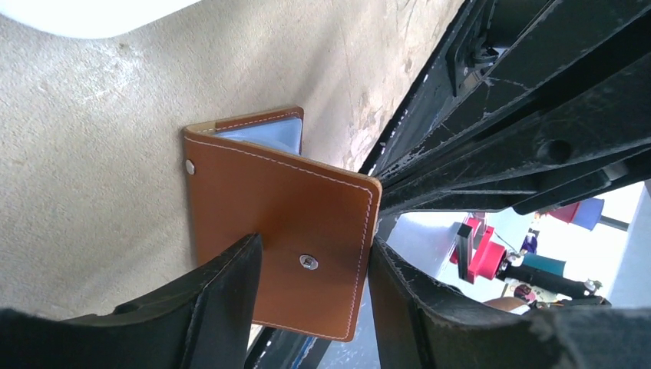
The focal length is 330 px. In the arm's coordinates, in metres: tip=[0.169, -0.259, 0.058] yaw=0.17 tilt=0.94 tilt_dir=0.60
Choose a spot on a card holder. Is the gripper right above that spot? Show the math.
Card holder: at (267, 192)
Where the gripper would land: (312, 241)
Offset right in the image ≈ -0.014 m
Offset up in the image ≈ 0.027 m
Image right, in the arm's axes = (cos(yaw), sin(yaw)) = (cos(0.17), sin(0.17)) = (0.986, 0.169)
Image up, in the arm's axes = (-sin(yaw), cos(yaw)) = (-0.169, 0.986)
Move = offset right * image right + offset up * image up = -0.014 * (0.986, 0.169) + 0.027 * (-0.169, 0.986) = (-0.018, 0.024) m
Target = tip + move = (0.169, -0.259) + (-0.018, 0.024) = (0.151, -0.235) m
Length of the move = sqrt((-0.018)^2 + 0.024^2) = 0.030 m
Lined up (within 0.02 m)? 0.030 >= 0.02, so no
